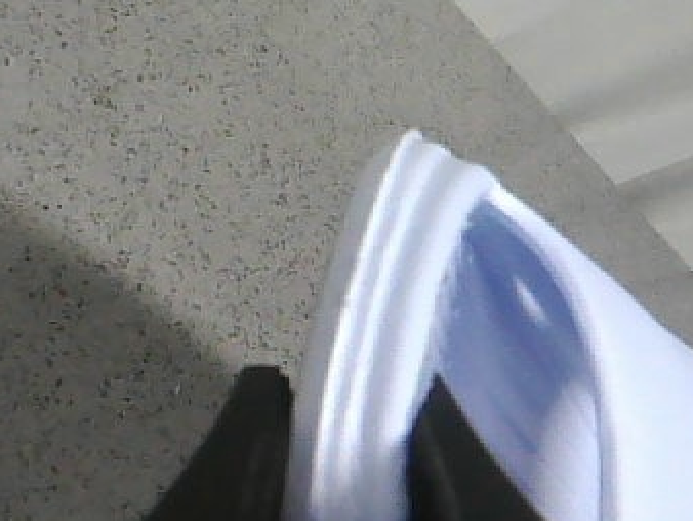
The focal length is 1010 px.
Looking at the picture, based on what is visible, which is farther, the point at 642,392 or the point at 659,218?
the point at 659,218

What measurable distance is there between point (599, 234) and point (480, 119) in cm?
14.7

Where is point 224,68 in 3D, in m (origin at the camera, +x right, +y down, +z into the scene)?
(-0.048, -0.075, 0.389)

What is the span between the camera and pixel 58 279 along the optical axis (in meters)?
0.30

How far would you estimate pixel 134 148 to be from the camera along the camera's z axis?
337 millimetres

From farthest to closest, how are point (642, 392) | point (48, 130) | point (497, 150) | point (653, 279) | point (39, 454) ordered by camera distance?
point (653, 279) > point (497, 150) > point (48, 130) > point (39, 454) > point (642, 392)

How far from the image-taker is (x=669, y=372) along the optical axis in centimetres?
15.6

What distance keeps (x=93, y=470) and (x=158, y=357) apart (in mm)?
43

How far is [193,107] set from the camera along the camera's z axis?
0.37 meters

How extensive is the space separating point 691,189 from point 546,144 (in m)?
0.17

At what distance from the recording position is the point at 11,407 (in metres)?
0.27

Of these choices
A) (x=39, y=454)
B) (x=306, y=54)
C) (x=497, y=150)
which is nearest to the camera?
(x=39, y=454)

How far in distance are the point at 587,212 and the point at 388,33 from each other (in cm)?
21.8

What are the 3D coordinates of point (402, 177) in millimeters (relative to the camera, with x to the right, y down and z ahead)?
(7, -10, 119)

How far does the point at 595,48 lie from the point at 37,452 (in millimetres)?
471

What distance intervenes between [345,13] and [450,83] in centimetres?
9.4

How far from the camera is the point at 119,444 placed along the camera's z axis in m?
0.30

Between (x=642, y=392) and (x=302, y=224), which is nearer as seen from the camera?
(x=642, y=392)

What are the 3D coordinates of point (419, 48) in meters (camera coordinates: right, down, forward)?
(0.039, -0.113, 0.530)

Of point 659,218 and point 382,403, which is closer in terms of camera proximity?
point 382,403

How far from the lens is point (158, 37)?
14.22 inches

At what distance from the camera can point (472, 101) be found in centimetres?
56.5

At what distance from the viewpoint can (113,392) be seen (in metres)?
0.30
